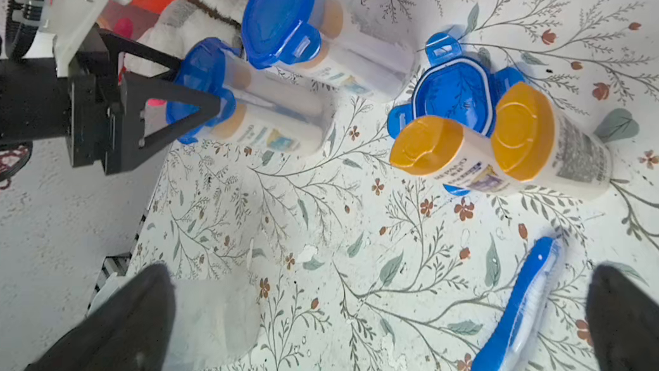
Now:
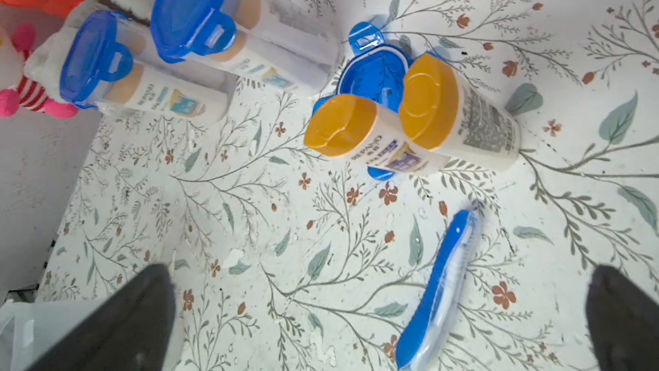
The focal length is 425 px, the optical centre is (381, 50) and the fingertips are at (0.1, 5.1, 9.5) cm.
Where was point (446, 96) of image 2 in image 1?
[543, 128]
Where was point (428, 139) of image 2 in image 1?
[521, 171]
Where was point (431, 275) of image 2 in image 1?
[509, 300]
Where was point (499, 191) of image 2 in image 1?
[586, 221]
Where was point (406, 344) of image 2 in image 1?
[482, 365]
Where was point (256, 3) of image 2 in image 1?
[339, 14]
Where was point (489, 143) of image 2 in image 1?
[581, 174]
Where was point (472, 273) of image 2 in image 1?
[554, 303]
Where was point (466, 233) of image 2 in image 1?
[549, 261]
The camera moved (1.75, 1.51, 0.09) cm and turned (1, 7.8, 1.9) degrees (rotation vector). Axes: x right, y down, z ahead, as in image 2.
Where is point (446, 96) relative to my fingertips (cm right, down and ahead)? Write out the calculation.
Same point in image 1: (543, 128)
Lens distortion: small
With the camera's turn undone = (543, 128) rotated by (-1, -7.8, -1.9) degrees = (483, 128)
Disparity in x = 483 - 446 = 37 px
Pixels from centre = 483 - 381 = 102 px
Depth = (focal length · move right - pixels from centre · move ahead) / disparity = (425 · 1.75 - 102 · 0.09) / 37 = (743.75 - 9.18) / 37 = 734.57 / 37 = 19.9 cm
Right of the camera ≈ 3.1 cm
Down from the camera ≈ 2.0 cm
Offset = (right, down, depth) - fingertips = (3.1, 2.0, 19.9) - (0.1, 5.1, 9.5) = (3.0, -3.1, 10.4) cm
Between the fingers? no
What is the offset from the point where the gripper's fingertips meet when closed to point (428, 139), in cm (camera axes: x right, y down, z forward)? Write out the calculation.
Same point in image 1: (521, 171)
Lens distortion: small
With the camera's turn undone = (521, 171) rotated by (-1, -7.8, -1.9) degrees = (464, 171)
Disparity in x = 464 - 428 = 36 px
Pixels from centre = 464 - 381 = 83 px
Depth = (focal length · move right - pixels from centre · move ahead) / disparity = (425 · 1.75 - 83 · 0.09) / 36 = (743.75 - 7.47) / 36 = 736.28 / 36 = 20.5 cm
Right of the camera ≈ 2.3 cm
Down from the camera ≈ 4.0 cm
Offset = (right, down, depth) - fingertips = (2.3, 4.0, 20.5) - (0.1, 5.1, 9.5) = (2.2, -1.1, 11.0) cm
Between the fingers? no
